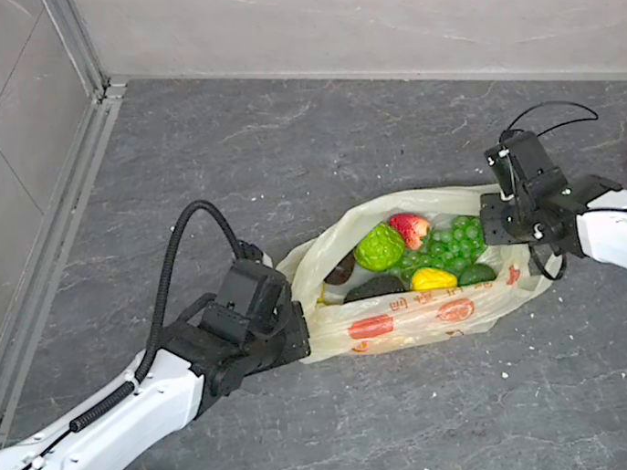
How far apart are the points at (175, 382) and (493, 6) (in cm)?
81.6
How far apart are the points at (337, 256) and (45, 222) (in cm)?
54.4
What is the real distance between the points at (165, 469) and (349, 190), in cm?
46.6
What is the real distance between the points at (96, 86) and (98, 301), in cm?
45.6
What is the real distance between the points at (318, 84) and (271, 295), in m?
0.59
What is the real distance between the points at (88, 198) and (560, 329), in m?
0.75
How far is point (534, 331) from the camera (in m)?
0.93
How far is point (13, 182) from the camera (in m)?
1.02
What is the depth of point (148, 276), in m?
0.98
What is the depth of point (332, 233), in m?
0.89
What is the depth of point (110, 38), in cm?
120.1
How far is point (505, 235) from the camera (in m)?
0.85
